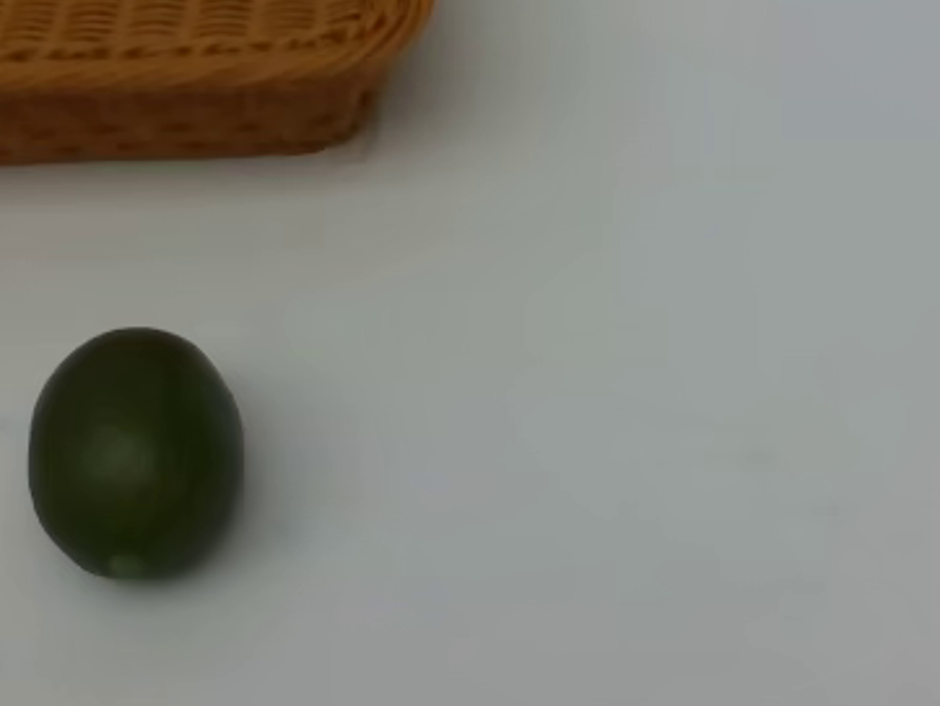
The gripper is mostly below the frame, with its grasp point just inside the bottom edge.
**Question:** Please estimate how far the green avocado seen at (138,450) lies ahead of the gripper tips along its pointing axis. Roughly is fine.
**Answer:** 26 cm ahead.

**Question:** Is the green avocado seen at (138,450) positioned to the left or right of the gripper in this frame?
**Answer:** Left, that's it.

